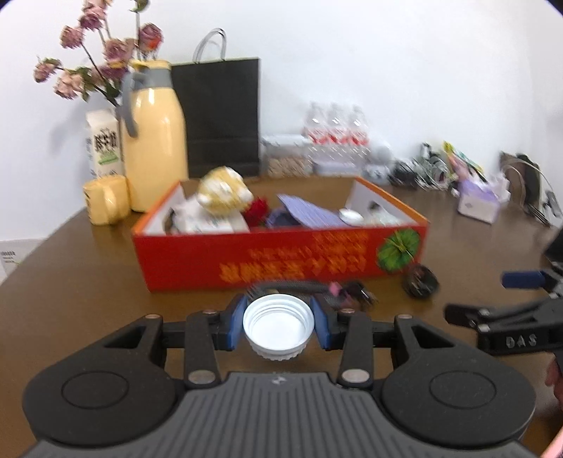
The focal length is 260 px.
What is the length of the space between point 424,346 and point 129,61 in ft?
2.171

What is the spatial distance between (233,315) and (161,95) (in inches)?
19.37

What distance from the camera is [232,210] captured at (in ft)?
1.058

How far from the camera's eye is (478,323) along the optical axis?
0.140 metres

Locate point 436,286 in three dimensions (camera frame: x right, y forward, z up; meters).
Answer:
(0.180, 0.261, -0.059)

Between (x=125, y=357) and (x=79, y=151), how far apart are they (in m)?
0.866

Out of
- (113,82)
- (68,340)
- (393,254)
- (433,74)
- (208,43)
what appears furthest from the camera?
(433,74)

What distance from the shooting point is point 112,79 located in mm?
420

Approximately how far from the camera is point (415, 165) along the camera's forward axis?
0.733 meters

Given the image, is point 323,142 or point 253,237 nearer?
point 253,237

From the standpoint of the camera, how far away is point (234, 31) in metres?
0.562

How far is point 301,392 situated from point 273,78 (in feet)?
2.478

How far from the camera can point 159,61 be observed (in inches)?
15.78

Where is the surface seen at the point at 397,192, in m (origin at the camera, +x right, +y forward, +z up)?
(0.319, 0.661, 0.117)

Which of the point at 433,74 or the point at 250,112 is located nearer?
the point at 250,112

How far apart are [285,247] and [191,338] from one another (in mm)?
183

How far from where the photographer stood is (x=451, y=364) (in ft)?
0.185

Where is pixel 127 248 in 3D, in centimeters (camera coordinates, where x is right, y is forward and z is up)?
(-23.2, 35.3, -2.0)

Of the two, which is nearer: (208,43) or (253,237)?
(253,237)

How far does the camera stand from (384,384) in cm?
5.5

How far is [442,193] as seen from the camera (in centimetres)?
69.3

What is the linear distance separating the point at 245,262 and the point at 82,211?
1.671ft

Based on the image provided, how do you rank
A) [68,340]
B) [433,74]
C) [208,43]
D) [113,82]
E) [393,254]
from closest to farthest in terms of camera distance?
[68,340] → [393,254] → [113,82] → [208,43] → [433,74]
